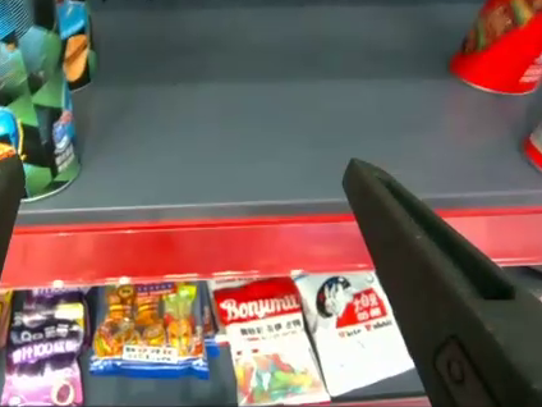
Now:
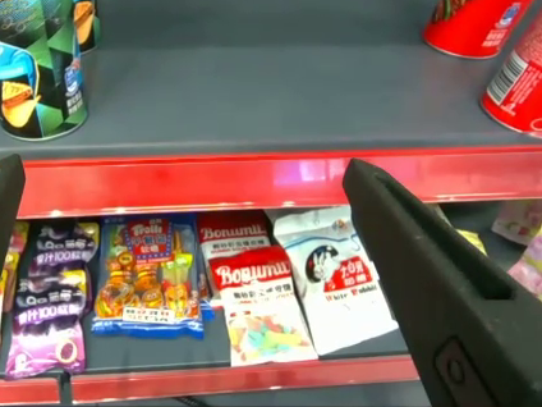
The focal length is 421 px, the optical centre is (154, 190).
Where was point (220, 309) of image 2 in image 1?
[226, 345]
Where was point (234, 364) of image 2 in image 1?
[241, 405]
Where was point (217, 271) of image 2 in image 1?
[223, 305]
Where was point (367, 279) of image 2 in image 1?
[382, 313]
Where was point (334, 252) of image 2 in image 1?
[346, 284]
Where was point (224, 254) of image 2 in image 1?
[229, 284]
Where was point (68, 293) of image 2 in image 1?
[65, 328]
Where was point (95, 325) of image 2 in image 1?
[93, 365]
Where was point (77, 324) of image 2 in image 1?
[74, 363]
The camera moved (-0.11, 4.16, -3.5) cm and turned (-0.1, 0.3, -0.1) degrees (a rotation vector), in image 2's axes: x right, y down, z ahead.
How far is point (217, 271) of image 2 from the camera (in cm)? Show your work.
Same point in image 1: (223, 305)
Lens distortion: small
Without the rotation = (223, 305) rotated by (0.1, -0.3, 0.1) degrees = (221, 304)
Shift in y = 304 - 271 = 33 px
Pixels from centre = 304 - 190 = 114 px
Depth = (focal length * move down - pixels from centre * move ahead) / shift = (421 * 4.16 - 114 * (-3.5)) / 33 = (1751.36 - (-399)) / 33 = 2150.36 / 33 = 65.2 cm
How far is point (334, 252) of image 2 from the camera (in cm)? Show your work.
Same point in image 1: (346, 284)
Lens distortion: small
Without the rotation = (346, 284) rotated by (0.1, -0.3, 0.1) degrees = (343, 283)
Shift in y = 283 - 252 = 31 px
Pixels from centre = 283 - 190 = 93 px
Depth = (focal length * move down - pixels from centre * move ahead) / shift = (421 * 4.16 - 93 * (-3.5)) / 31 = (1751.36 - (-325.5)) / 31 = 2076.86 / 31 = 67.0 cm
